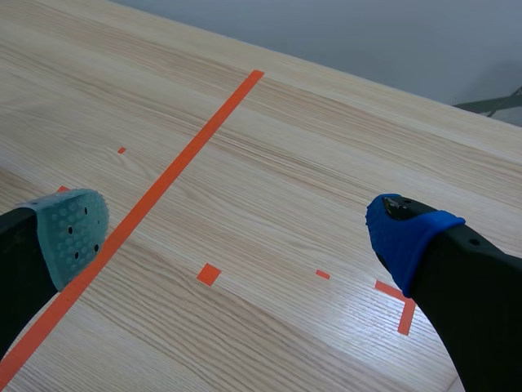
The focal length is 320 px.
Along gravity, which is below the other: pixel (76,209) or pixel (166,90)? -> Pixel (166,90)
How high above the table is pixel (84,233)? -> 24.3 cm
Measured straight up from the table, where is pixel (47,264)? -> 25.1 cm
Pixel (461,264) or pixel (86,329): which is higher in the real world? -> Pixel (461,264)
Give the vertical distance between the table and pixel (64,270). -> 24.4 cm
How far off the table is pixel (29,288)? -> 25.1 cm
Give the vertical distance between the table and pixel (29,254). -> 25.7 cm
